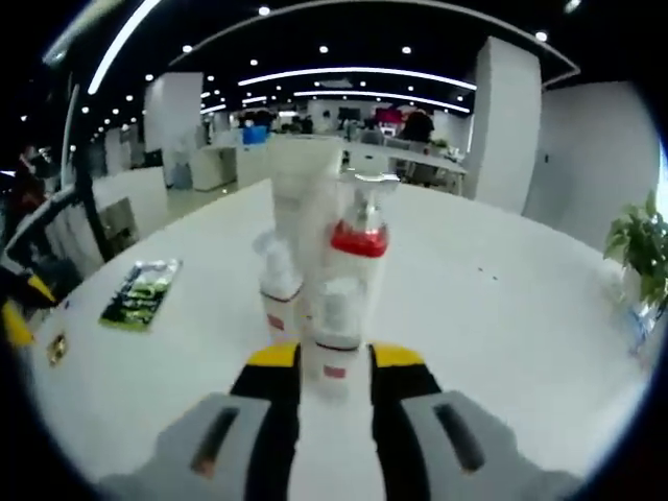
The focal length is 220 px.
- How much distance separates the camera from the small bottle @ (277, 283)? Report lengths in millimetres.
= 146
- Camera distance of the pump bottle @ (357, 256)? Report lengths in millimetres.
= 137
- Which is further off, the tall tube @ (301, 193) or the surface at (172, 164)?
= surface at (172, 164)
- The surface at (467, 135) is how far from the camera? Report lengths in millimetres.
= 4397
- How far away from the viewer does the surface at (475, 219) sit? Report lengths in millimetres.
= 562
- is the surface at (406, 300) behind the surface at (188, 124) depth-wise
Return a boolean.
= false
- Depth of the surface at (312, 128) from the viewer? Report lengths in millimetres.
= 5252
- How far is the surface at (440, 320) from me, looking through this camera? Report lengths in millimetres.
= 236
